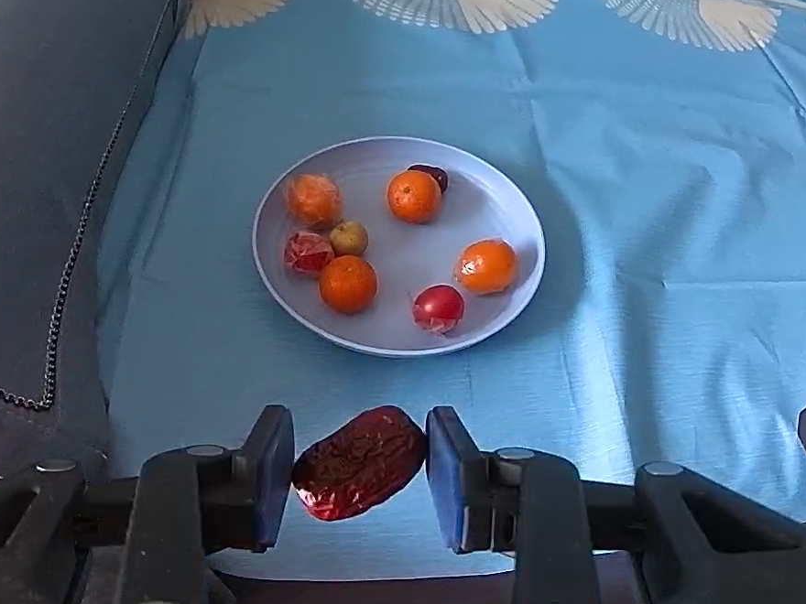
Since the red date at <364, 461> won't move, the blue cloth at <751, 210> must go to the left in the image to meet it.
To place the smooth pale plate at <410, 259> at the blue cloth at <751, 210>, the robot would have to move it horizontally to the right in the image.
Looking at the image, the blue cloth at <751, 210> is positioned relative to the red date in this vertical direction: up.
Pushing the red date to the blue cloth at <751, 210> moves it, in depth from the camera, farther
Sliding the red date over to the smooth pale plate at <410, 259> would move it in the image in this vertical direction: up.
